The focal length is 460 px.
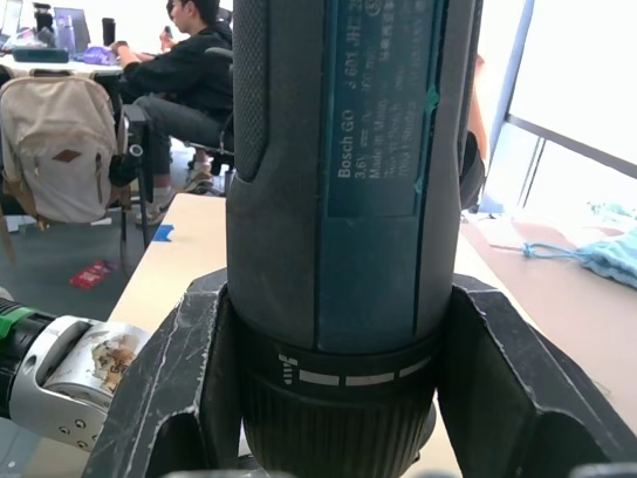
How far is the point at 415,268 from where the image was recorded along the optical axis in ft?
0.22

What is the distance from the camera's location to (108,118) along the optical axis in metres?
1.20

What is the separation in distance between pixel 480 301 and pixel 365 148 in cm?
3.3

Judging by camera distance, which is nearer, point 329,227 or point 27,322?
point 329,227

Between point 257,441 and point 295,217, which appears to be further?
point 257,441

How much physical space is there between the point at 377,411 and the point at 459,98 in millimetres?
49

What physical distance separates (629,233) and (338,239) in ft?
2.38

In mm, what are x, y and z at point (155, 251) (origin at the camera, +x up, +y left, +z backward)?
(-12, 166, -464)

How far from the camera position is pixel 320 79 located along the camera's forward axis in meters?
0.06

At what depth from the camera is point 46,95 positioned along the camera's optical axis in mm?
1087

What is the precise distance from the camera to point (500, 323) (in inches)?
2.73

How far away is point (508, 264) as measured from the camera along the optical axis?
0.56 metres

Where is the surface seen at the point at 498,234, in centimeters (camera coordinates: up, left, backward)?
(0.6, -24.9, -64.7)

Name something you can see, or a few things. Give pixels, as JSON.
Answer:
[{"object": "seated person", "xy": [189, 56]}]

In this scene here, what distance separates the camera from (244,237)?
69 millimetres

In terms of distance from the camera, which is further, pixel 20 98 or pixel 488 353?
pixel 20 98

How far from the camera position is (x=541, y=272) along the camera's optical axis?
1.822 feet

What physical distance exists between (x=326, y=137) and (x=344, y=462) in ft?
0.18
